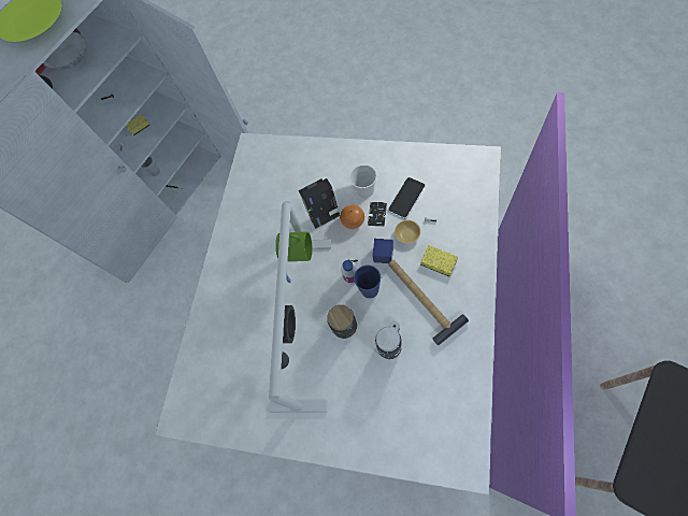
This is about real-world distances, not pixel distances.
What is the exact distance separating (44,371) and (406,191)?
6.040 ft

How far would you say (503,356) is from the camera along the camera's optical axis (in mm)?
1662

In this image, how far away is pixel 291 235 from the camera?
1.22m

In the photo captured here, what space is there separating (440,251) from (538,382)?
442 millimetres

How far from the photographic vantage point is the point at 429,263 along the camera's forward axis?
135.6cm

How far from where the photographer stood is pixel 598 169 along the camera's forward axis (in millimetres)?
2148

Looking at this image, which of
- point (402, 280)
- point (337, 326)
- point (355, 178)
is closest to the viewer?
point (337, 326)

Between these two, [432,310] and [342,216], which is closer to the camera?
[432,310]

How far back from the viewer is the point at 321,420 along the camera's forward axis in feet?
4.10

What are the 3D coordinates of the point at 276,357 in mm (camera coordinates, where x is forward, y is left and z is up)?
(1049, 153, -227)

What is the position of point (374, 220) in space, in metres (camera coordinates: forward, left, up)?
(1.461, -0.097, 0.118)

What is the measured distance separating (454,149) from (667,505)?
1180mm

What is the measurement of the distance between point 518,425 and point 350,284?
2.090 feet

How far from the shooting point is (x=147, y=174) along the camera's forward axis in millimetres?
2199

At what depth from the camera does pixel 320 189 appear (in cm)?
131.8

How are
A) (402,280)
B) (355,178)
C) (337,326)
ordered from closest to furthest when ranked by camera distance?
(337,326), (402,280), (355,178)

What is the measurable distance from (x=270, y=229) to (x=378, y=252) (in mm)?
377

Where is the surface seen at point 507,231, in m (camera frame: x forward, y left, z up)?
(1.822, -0.650, 0.104)

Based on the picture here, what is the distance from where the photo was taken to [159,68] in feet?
6.22

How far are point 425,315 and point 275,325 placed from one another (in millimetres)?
466

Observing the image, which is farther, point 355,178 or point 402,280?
point 355,178

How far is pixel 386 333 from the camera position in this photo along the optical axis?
120.3 centimetres
